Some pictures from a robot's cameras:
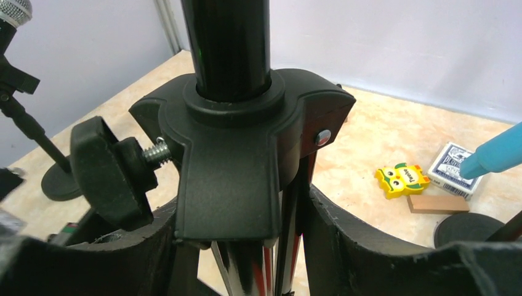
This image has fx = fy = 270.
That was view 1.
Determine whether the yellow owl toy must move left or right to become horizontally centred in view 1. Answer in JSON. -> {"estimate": "left"}
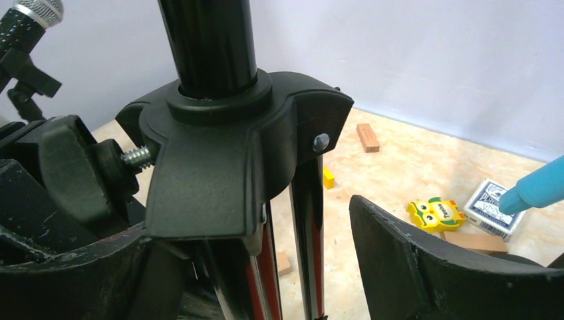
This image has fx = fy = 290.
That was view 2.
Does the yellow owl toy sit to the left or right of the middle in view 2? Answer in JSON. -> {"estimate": "right"}
